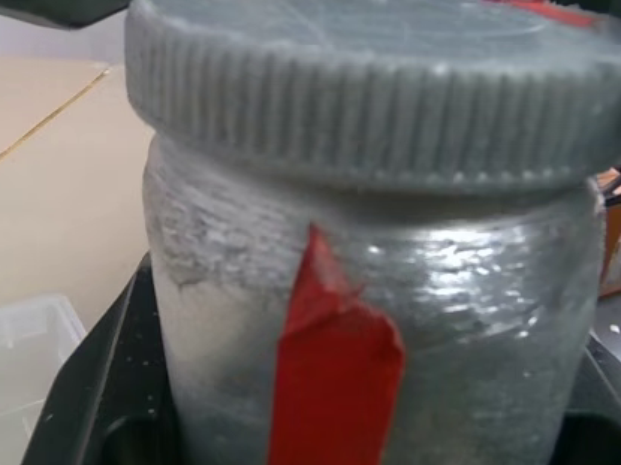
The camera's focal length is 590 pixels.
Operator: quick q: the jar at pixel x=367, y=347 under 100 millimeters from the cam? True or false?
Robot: true
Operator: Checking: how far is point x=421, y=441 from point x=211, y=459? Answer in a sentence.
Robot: The direct distance between point x=421, y=441 and point x=211, y=459 works out to 21 millimeters.
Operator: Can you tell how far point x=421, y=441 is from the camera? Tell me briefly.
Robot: Point x=421, y=441 has a depth from the camera of 57 millimeters.
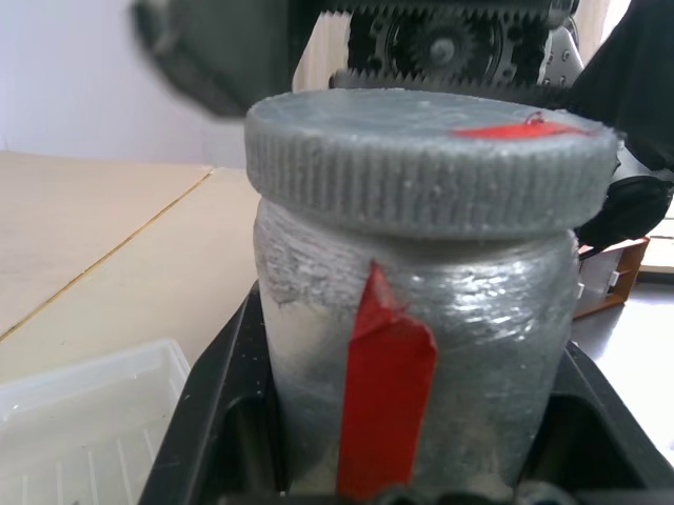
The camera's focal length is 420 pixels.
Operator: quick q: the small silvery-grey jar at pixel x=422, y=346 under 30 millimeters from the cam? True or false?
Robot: false
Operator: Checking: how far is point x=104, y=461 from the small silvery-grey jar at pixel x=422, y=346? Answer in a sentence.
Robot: The direct distance between point x=104, y=461 and the small silvery-grey jar at pixel x=422, y=346 works out to 206 millimeters.
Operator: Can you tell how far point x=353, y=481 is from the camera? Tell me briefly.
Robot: Point x=353, y=481 has a depth from the camera of 57 millimeters.
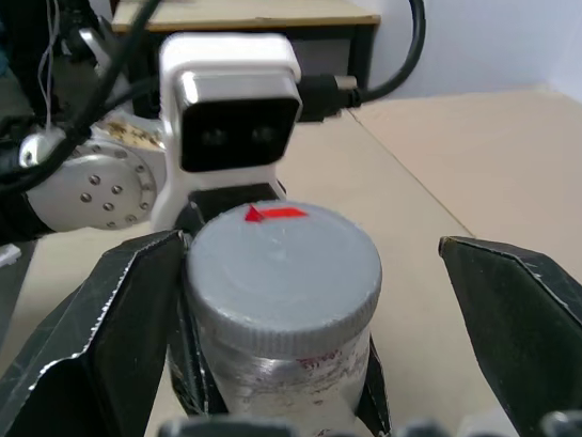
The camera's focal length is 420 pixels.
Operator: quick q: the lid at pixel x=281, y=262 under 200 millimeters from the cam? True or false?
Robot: true
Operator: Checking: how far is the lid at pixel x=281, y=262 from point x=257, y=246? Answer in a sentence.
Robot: The direct distance between the lid at pixel x=281, y=262 and point x=257, y=246 works out to 8 millimeters.
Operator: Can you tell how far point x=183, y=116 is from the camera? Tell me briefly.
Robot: Point x=183, y=116 has a depth from the camera of 135 millimeters.
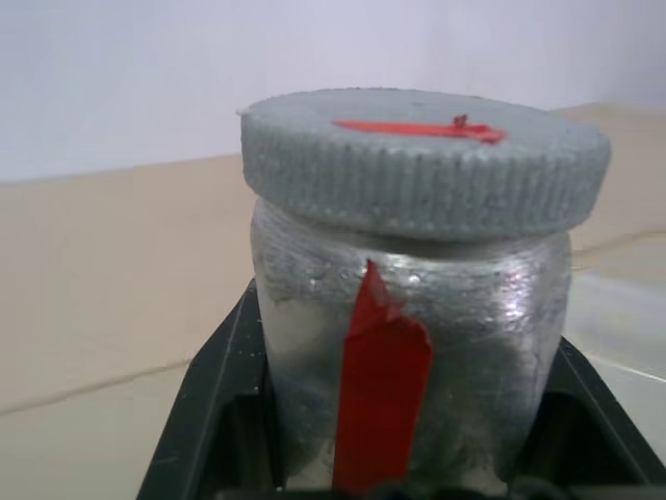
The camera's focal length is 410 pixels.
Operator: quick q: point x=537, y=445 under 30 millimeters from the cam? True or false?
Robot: false
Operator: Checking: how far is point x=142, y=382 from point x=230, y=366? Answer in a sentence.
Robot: The direct distance between point x=142, y=382 and point x=230, y=366 works out to 183 millimeters.
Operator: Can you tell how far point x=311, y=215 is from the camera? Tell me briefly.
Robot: Point x=311, y=215 has a depth from the camera of 53 millimeters.
